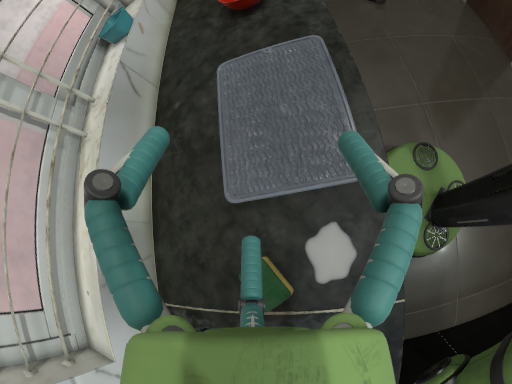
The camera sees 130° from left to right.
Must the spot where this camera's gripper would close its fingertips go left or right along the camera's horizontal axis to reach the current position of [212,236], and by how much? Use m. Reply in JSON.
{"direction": "left", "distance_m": 0.095}

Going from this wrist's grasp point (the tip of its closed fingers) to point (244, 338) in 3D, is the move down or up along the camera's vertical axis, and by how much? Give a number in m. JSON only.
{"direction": "down", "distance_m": 0.032}

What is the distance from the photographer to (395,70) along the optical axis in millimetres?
1142

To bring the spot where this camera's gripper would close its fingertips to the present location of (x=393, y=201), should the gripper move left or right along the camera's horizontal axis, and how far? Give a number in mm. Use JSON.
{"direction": "right", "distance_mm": 50}

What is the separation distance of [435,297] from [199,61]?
156.9 centimetres

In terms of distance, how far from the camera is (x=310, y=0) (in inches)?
19.86

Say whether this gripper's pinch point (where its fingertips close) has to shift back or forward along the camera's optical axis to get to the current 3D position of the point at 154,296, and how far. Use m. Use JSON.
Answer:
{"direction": "back", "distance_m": 0.076}

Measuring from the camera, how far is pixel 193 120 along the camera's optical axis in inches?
22.20

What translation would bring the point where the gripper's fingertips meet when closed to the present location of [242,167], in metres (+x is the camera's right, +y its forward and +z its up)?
(-0.028, 0.356, 0.046)

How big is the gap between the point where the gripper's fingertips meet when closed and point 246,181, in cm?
34.8

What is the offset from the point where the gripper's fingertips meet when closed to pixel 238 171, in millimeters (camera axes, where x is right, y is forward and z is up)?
(-36, 360, 38)

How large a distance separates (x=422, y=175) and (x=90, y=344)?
4.396 feet

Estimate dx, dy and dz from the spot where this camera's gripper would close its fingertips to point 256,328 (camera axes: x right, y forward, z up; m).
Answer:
(0.002, -0.079, -0.042)

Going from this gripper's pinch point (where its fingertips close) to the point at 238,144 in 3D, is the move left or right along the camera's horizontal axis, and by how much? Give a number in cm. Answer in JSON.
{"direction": "left", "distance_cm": 3.8}

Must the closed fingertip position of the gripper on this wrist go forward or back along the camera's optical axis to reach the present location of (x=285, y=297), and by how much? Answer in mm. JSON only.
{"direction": "forward", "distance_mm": 253}

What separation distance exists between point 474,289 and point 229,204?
147.3cm

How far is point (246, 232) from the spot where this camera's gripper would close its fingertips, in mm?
346

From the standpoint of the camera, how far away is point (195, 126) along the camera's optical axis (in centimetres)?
55.8

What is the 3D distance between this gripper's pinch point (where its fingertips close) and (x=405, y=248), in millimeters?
90

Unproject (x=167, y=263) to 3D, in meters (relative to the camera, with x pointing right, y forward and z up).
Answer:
(-0.226, 0.524, -0.182)
